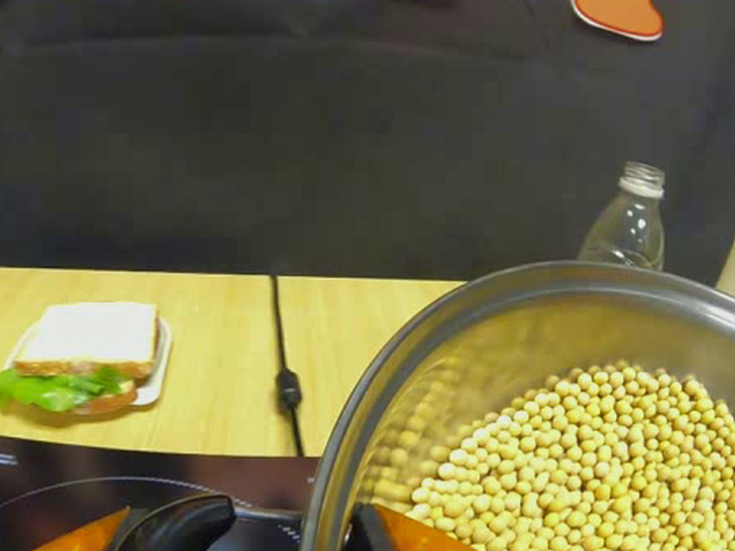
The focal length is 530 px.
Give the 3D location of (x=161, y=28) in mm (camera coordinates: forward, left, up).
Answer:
(458, 201, 303)

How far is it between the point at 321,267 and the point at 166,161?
0.779ft

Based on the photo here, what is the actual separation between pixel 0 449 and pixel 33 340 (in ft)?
0.447

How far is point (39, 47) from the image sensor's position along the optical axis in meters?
0.439

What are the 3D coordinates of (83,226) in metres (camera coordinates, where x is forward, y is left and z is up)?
(0.568, 0.349, 0.071)

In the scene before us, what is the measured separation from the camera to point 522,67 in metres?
0.531

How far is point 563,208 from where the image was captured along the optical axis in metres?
0.633

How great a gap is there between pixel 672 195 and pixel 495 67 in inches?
13.48

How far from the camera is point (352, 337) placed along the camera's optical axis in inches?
19.22

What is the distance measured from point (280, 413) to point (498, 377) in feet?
0.711

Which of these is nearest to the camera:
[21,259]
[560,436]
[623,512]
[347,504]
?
[347,504]

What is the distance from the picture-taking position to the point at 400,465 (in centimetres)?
17.6

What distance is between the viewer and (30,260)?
58.2cm

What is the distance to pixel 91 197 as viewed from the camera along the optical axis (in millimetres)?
550

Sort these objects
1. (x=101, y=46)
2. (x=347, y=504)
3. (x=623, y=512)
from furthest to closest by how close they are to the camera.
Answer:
(x=101, y=46) → (x=623, y=512) → (x=347, y=504)

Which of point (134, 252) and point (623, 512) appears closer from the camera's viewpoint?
point (623, 512)

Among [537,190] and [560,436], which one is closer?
[560,436]

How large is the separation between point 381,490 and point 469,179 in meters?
0.501

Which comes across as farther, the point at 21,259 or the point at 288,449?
the point at 21,259

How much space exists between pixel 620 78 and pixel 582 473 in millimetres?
557

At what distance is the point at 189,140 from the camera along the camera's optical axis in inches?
21.03

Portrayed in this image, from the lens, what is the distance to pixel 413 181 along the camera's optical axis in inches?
23.41

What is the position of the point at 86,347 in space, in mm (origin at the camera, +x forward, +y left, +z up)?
(342, 208, -63)
